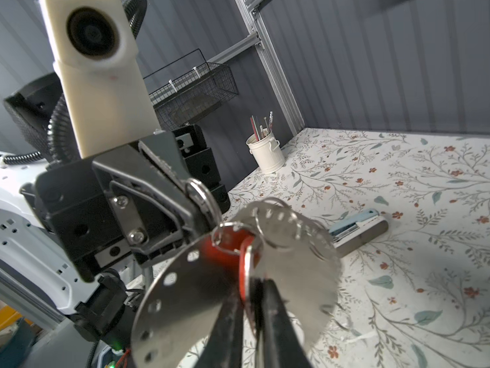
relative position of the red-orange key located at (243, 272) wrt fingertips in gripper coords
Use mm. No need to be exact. 3mm left, 16mm up and 4mm back in the hand's frame.
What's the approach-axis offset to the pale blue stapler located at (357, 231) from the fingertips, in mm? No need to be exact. 228mm ahead.
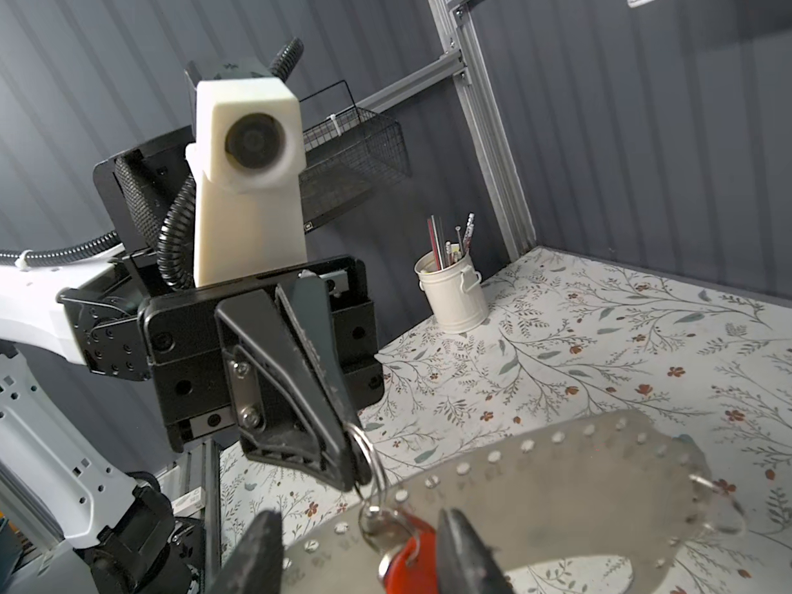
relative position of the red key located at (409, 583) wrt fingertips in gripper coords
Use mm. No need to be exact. 13mm right, 18mm down and 0mm forward in the hand's frame.
